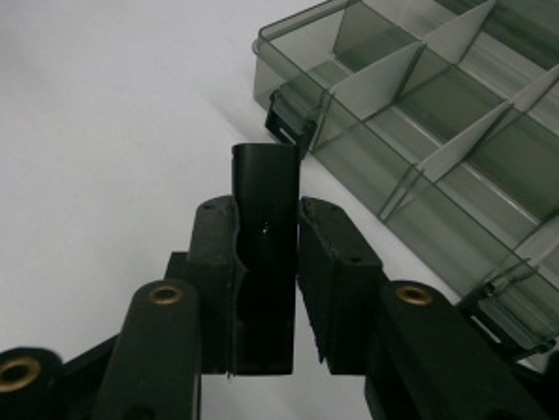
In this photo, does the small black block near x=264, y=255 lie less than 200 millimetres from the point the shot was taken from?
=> Yes.
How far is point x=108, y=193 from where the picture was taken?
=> 180 millimetres.
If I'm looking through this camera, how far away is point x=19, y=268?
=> 156 millimetres.
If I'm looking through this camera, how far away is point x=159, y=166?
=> 193 millimetres.
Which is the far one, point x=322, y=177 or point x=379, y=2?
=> Point x=379, y=2.
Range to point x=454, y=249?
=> 166 millimetres.
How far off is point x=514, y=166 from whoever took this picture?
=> 202 millimetres.
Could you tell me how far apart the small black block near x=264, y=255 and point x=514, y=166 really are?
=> 161 millimetres.
